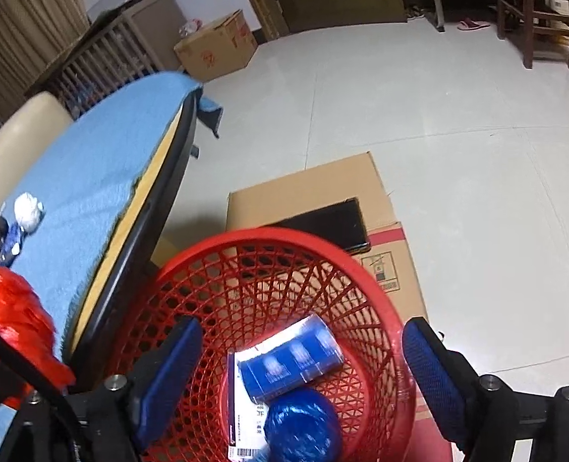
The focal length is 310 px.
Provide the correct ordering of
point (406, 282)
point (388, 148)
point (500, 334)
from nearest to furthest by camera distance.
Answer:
point (406, 282), point (500, 334), point (388, 148)

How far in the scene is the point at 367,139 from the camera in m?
1.094

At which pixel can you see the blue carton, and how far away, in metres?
(290, 365), 0.237 metres

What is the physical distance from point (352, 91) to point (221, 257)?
1.320 metres

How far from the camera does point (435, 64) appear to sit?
123.4 cm

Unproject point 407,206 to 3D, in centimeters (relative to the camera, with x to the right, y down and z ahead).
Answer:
(36.3, -7.3, 86.8)

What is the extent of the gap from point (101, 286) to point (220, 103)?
1.795 m

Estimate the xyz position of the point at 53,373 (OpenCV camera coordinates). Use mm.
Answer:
(-103, 62, 98)

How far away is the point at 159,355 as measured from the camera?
86 millimetres

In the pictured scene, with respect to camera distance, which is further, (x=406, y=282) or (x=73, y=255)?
(x=406, y=282)

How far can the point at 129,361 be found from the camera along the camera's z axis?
8.99 inches

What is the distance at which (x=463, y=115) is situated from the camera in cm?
98.1

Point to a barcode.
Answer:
(247, 453)

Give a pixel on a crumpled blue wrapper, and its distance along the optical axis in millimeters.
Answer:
(302, 439), 194 millimeters

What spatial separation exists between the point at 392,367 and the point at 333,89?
1466 mm

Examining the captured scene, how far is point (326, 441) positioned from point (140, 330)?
180mm

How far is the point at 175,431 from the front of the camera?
0.228 m

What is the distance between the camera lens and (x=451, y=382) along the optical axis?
70mm

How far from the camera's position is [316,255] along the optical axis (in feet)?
0.697
